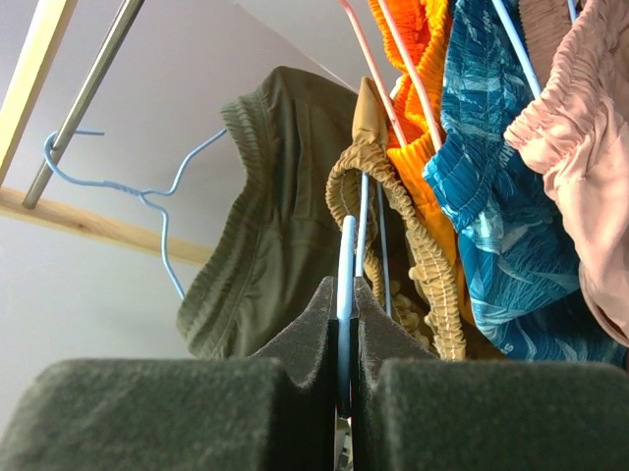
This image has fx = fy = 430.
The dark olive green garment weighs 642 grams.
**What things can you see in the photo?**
I can see hanging garments, blue and pink hangers, a metal rod, wooden bars, a pale wall and a dark gripper.

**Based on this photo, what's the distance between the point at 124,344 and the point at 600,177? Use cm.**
61.2 centimeters

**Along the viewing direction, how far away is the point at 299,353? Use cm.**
8.2 centimeters

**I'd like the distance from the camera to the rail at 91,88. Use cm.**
31.1 centimeters

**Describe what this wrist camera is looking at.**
The view is tilted and shows several garments with elastic bands hanging close together on thin hangers, in front of a pale wall. A metal rod and wooden bars are at the upper left. The dark jaws of a gripper come in from the bottom, lined up with a thin pale blue hanger wire.

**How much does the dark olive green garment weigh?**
The dark olive green garment weighs 642 grams.

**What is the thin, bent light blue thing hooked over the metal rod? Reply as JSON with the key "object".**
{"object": "hanger"}

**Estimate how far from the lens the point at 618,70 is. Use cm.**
23.2 centimeters

